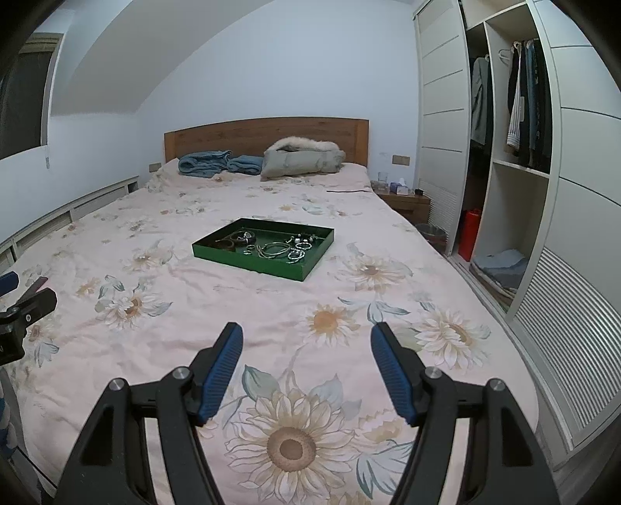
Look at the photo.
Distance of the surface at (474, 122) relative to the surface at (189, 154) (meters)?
2.034 meters
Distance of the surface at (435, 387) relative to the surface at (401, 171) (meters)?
2.220 meters
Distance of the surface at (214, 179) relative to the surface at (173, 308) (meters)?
1.445 meters
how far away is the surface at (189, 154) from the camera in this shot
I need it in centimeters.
157.1 centimeters
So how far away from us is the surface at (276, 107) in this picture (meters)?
1.710 meters
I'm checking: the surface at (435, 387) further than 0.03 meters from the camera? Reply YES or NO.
YES
